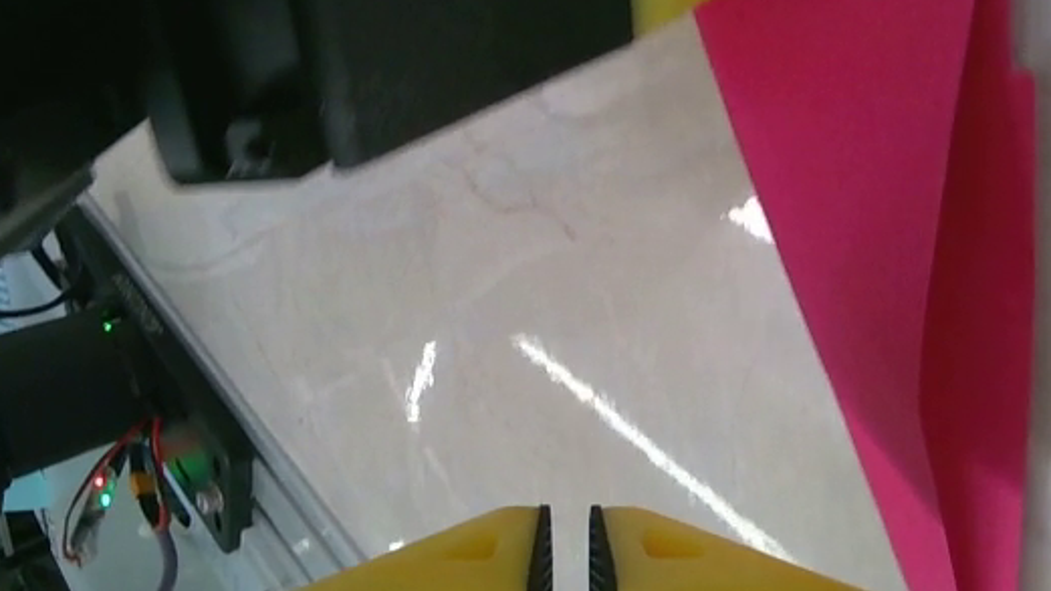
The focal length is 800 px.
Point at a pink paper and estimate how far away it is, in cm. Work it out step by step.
Pixel: (878, 103)
Edge pixels: (772, 230), (1032, 209)
Size in pixels = sqrt((1032 - 772)^2 + (230 - 209)^2) = 261 px
Actual size ≈ 3.4 cm
Depth = focal length * actual size / size in pixels = 800 * 3.4 / 261 = 10.4 cm
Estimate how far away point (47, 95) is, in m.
0.07
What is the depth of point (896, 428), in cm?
11.2
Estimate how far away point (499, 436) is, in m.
0.18
